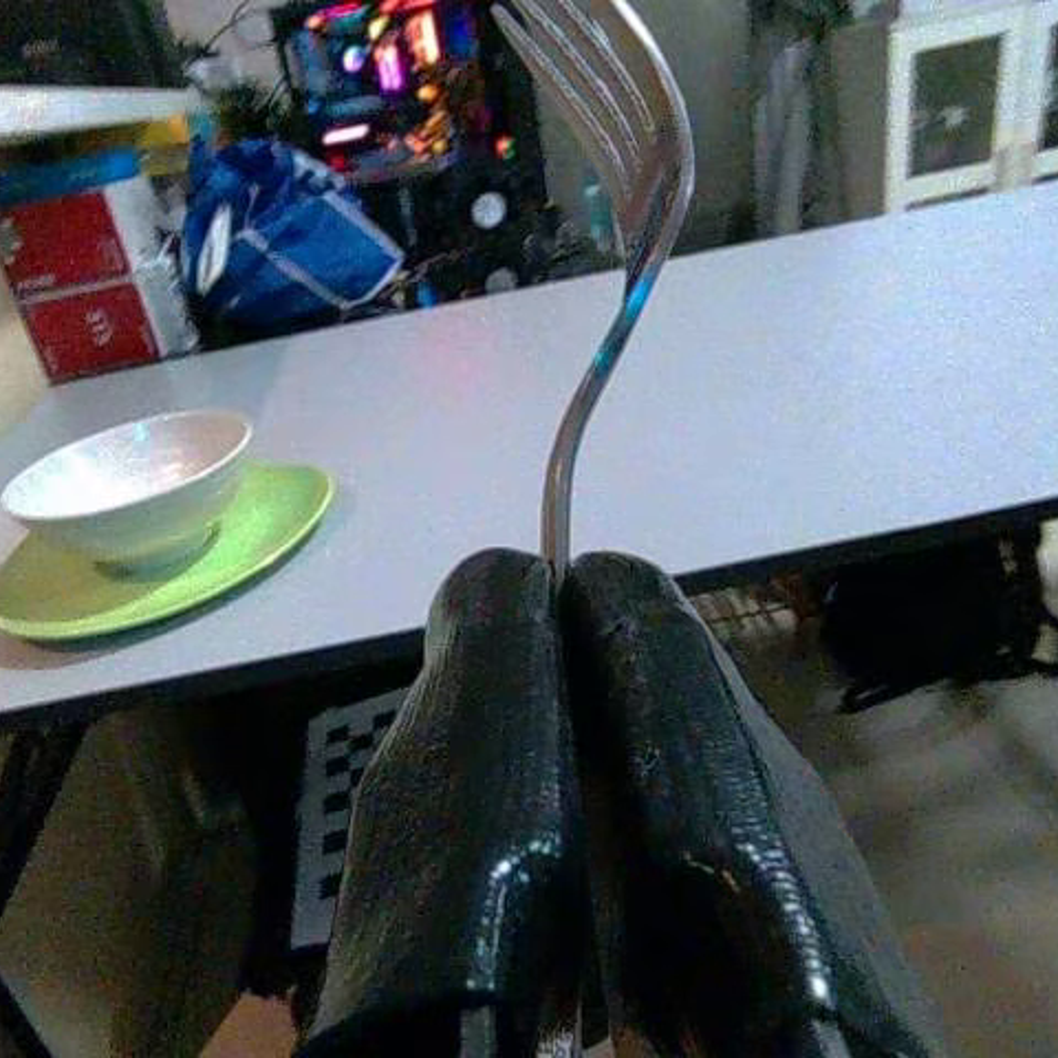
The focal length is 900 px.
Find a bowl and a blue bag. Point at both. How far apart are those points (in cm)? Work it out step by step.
Bowl: at (120, 519), depth ≈ 47.3 cm
Blue bag: at (281, 247), depth ≈ 108.7 cm
Offset in the image plane ≈ 33.3 cm
Depth offset = 108.7 - 47.3 = 61.4 cm
Straight-line distance = √(offset in the image plane² + depth offset²) = √(33.3² + 61.4²) = 69.8 cm
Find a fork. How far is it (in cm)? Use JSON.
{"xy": [613, 89], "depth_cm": 10.4}
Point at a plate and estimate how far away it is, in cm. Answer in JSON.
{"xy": [51, 594], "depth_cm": 52.0}
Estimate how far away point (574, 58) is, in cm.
10.6
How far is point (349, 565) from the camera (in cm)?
49.4
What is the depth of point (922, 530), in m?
0.42
